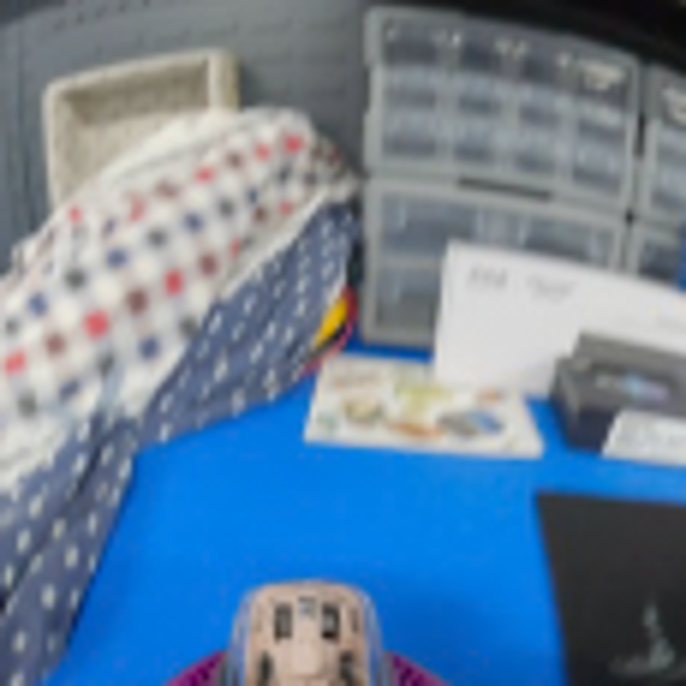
Input: So how far away from us is the white box near (510,325) in this picture?
Output: about 50.3 cm
Input: Please tell me whether the spot at (635,307) or the spot at (104,134) is farther from the camera.
Output: the spot at (104,134)
Input: The white box near (510,325) and the spot at (104,134): distance?
Output: about 61.1 cm
Input: How far is the spot at (32,247) from the spot at (20,211)?
Output: about 40.0 cm
Input: Determine whether the spot at (74,235) is positioned farther from the camera than the spot at (20,211). Reply YES or NO.
Output: NO
Input: How far does the camera sit from the spot at (557,480)?
Output: about 40.6 cm
Input: So how far away from us is the spot at (32,247) in this picture?
Output: about 45.4 cm
